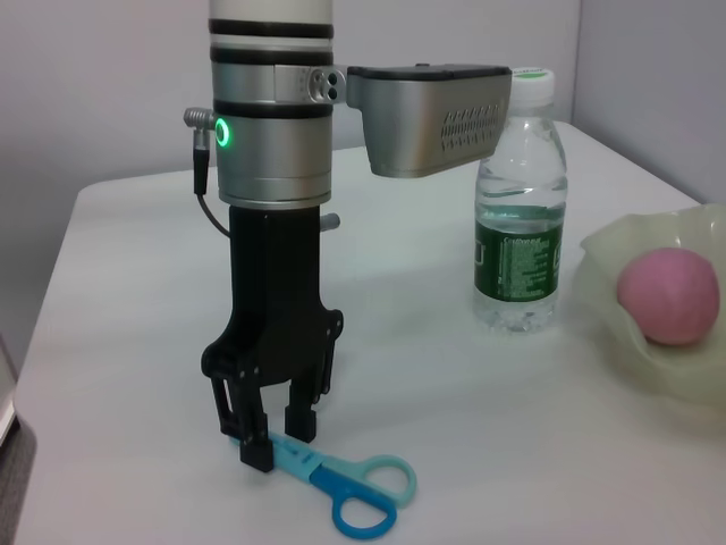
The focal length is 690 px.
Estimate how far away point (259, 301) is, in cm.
34.5
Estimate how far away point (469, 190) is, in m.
0.730
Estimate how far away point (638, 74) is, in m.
0.753
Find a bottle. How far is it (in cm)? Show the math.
Location: (518, 217)
Edges: (511, 331), (530, 70)
Apparent size = √((530 − 511)² + (331 − 70)²) = 262 px
Actual size ≈ 18.1 cm
Depth = focal length × actual size ÷ apparent size = 690 × 18.1 ÷ 262 = 47.7 cm
